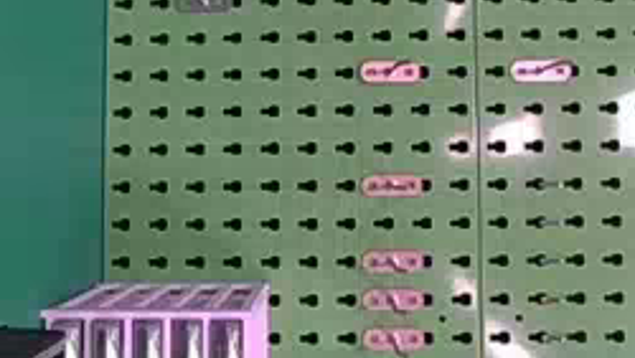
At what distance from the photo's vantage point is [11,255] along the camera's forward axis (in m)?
0.521

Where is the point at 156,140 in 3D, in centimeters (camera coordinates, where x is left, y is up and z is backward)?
(19.6, 4.7, -66.8)

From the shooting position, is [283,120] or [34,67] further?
[283,120]

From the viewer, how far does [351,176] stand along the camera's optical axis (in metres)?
0.665

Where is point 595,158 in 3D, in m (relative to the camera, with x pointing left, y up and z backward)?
(-0.338, 0.025, -0.661)

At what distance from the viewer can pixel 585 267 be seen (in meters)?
0.663

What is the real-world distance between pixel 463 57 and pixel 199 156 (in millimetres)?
345

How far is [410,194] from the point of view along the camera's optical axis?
664mm

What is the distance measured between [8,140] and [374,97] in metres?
0.395

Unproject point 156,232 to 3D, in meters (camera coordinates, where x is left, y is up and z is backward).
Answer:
(0.195, -0.064, -0.670)

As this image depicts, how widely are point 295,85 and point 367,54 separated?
0.095 m

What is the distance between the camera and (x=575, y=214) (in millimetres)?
661

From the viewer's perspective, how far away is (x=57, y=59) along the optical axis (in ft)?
1.943

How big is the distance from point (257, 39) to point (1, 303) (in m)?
0.391

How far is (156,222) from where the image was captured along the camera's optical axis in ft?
2.232

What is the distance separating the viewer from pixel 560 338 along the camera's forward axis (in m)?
0.668

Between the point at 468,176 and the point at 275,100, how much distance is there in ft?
0.826

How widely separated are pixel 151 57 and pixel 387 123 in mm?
301

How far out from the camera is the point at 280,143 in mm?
666

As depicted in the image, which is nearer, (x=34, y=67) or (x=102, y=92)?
(x=34, y=67)

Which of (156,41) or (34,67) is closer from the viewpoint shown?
(34,67)
